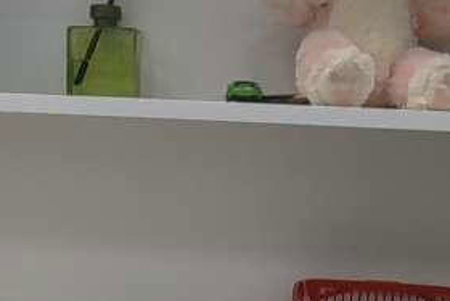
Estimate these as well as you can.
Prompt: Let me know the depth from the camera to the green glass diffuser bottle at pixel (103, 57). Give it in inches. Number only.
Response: 30.5

